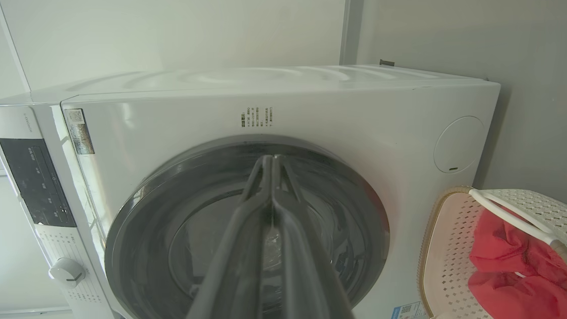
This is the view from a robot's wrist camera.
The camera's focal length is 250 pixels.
[INFO] the basket at column 465, row 206 distance from lens: 41.2 cm
[INFO] the white knob at column 66, row 271 est. width: 5.8 cm
[INFO] the white knob at column 66, row 271 depth value: 46.1 cm
